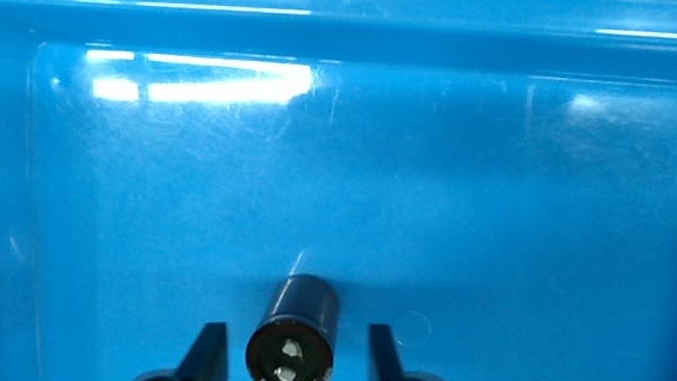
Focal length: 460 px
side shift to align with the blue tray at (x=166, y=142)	left: 56 millimetres
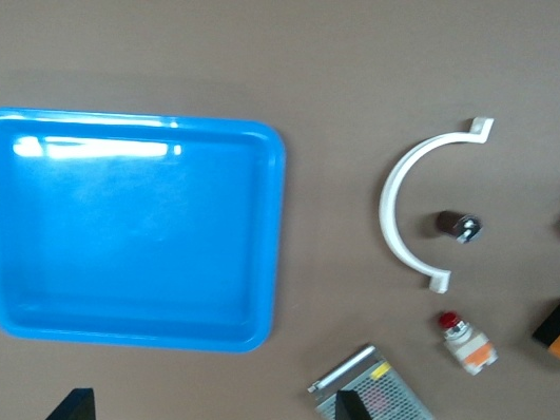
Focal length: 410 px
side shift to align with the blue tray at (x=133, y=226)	left: 118 millimetres
